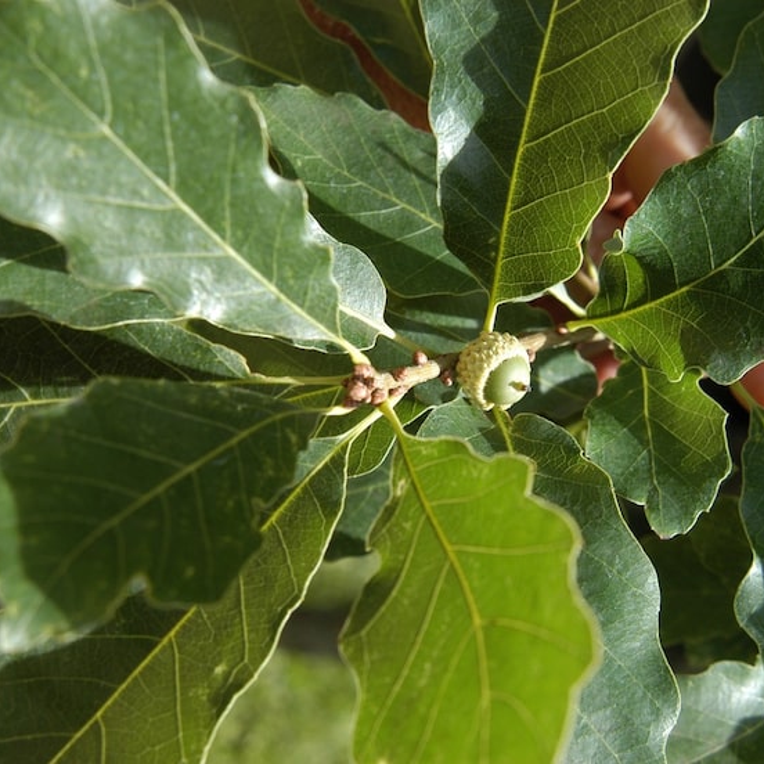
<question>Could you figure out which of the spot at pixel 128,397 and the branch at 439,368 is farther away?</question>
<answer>the branch at 439,368</answer>
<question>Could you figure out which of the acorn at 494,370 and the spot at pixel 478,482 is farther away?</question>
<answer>the acorn at 494,370</answer>
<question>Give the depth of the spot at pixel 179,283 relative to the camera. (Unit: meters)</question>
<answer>approximately 0.246 m</answer>
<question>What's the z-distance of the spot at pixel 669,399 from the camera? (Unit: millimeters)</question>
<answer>approximately 299 mm</answer>
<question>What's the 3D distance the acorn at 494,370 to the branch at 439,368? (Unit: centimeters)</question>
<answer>approximately 1.1 cm</answer>
